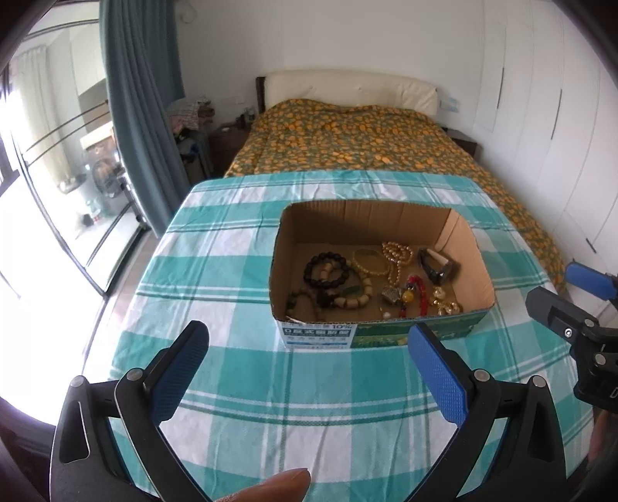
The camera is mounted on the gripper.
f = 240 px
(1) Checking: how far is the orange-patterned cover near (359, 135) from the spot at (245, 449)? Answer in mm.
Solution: Somewhere around 1865 millimeters.
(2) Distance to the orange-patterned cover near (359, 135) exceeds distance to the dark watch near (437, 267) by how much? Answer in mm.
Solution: The orange-patterned cover near (359, 135) sits 1252 millimeters further back.
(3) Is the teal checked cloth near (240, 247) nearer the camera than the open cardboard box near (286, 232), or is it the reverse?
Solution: Closer: the open cardboard box
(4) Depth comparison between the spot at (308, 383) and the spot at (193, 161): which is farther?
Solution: The spot at (193, 161), by depth.
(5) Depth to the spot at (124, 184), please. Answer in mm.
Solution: 1322 millimeters.
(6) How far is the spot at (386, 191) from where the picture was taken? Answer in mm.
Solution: It's about 551 millimeters away.
